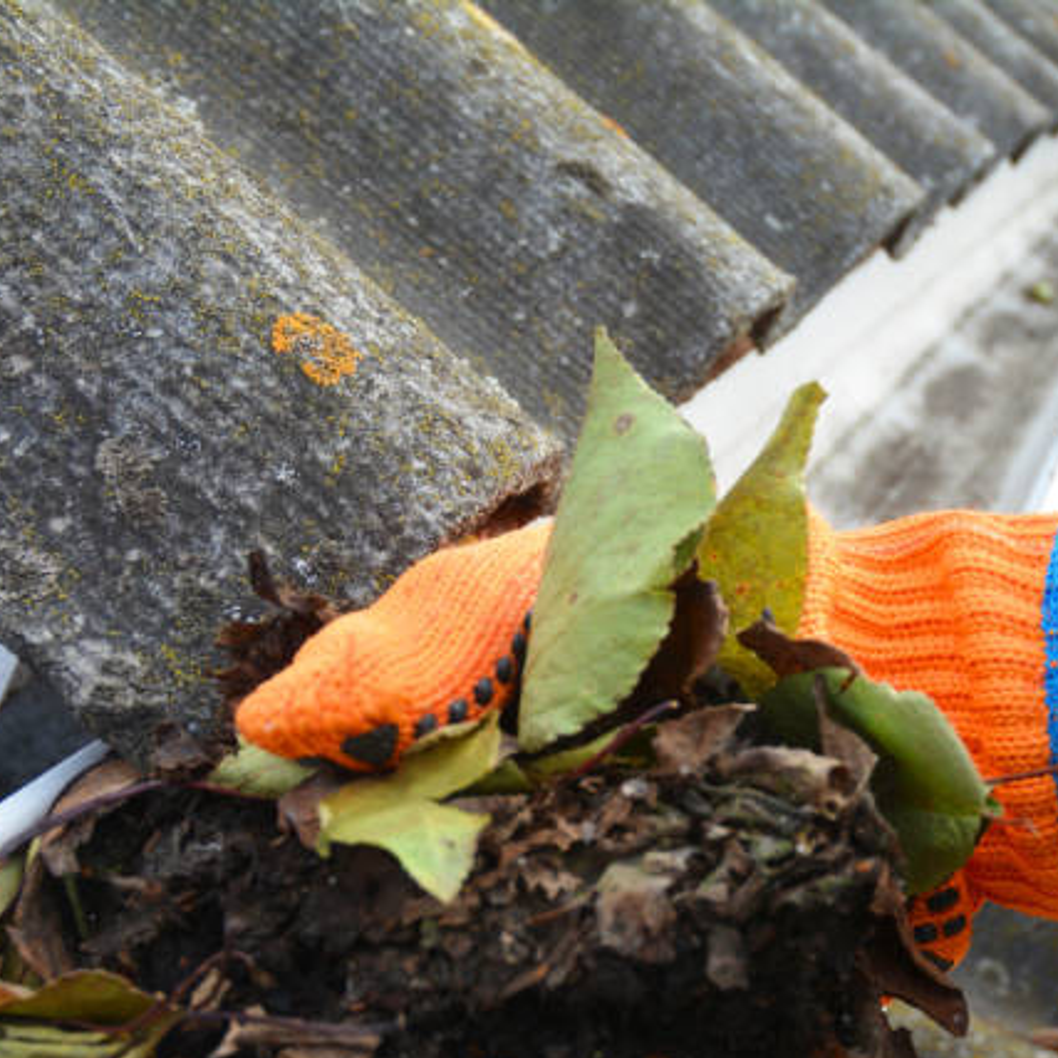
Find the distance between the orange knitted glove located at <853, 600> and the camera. 45.4 centimetres
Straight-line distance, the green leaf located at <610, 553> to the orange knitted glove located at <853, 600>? 7.3 centimetres
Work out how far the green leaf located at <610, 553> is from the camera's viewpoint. 39.8 centimetres
